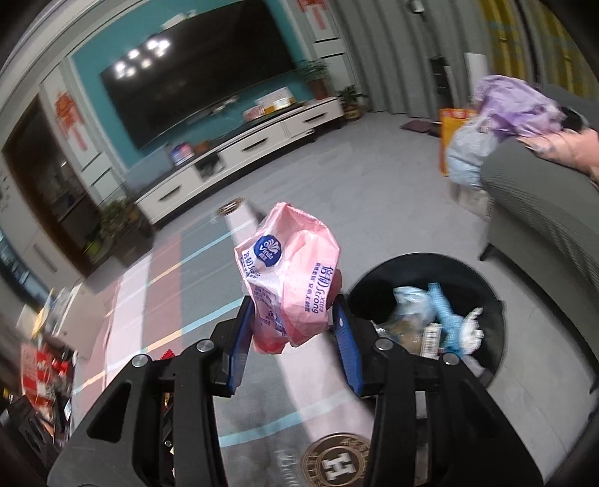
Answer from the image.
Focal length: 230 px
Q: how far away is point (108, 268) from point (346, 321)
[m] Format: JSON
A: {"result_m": 2.759}
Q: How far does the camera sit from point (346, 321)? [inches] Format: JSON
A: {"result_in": 3.7}
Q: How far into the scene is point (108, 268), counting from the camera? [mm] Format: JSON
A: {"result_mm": 1886}
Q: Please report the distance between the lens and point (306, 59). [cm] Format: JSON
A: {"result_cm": 177.6}
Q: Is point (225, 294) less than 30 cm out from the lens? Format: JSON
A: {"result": false}
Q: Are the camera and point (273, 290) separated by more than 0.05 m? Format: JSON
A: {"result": true}
